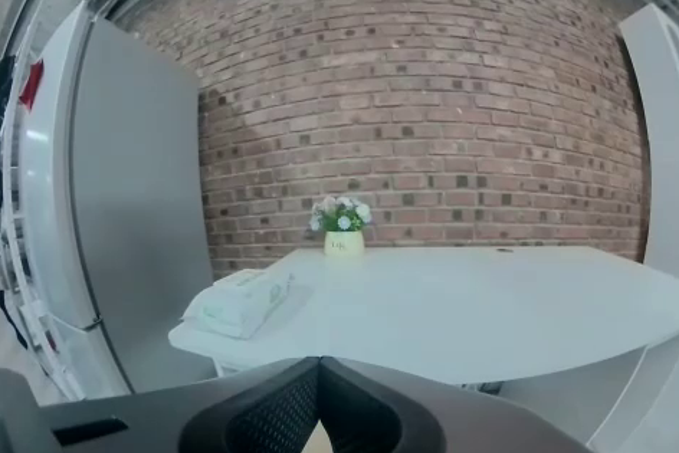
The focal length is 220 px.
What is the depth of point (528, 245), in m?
0.65
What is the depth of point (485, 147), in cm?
61.9
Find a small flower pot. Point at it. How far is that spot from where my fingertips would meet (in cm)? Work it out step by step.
Where the fingertips would meet: at (314, 349), depth ≈ 10.7 cm
Small flower pot: at (340, 243), depth ≈ 64.2 cm
Forward = object depth − fingertip depth = 64.2 − 10.7 = 53.5 cm
Right of the fingertips ≈ 4.2 cm
Down from the fingertips ≈ -6.5 cm
Total distance = √(forward² + right² + down²) = √(53.5² + 4.2² + (-6.5)²) = 54.1 cm
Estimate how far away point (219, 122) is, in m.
0.76
